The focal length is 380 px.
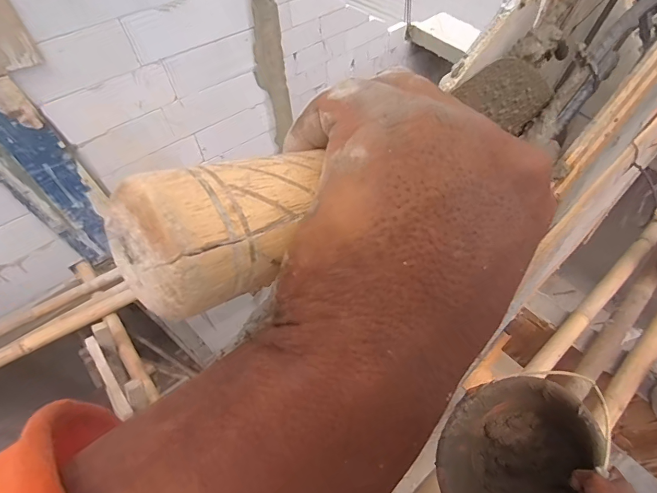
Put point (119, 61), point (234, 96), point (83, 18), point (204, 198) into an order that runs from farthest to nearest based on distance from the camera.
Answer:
point (234, 96) > point (119, 61) > point (83, 18) > point (204, 198)

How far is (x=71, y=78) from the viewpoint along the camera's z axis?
153.9 cm

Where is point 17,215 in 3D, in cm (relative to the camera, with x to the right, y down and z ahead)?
(-128.8, -13.1, 173.7)

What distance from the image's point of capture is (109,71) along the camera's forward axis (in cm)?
160.8

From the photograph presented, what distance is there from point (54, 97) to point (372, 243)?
1860 millimetres

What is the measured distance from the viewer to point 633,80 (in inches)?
7.37

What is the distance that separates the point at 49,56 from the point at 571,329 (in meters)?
2.171

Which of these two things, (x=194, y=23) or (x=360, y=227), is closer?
(x=360, y=227)

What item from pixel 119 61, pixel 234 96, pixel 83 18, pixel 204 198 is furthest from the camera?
pixel 234 96

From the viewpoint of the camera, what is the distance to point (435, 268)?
0.088m

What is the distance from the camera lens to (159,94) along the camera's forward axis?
5.821 ft

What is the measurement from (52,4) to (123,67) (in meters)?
0.285

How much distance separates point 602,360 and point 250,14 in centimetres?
209.3

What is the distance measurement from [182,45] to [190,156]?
1.809 feet

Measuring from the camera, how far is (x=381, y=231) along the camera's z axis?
8.2 cm

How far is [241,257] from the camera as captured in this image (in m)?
0.086

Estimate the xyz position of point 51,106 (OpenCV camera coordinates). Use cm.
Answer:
(-102.8, -52.5, 154.3)

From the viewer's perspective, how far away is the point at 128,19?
153.3 centimetres

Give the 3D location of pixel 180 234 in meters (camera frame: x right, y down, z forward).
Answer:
(-0.028, -0.002, 0.078)

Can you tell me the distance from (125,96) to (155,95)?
4.67 inches

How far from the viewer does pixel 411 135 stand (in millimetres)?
86

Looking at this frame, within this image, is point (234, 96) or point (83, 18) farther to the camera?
point (234, 96)

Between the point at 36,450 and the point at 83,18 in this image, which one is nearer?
the point at 36,450
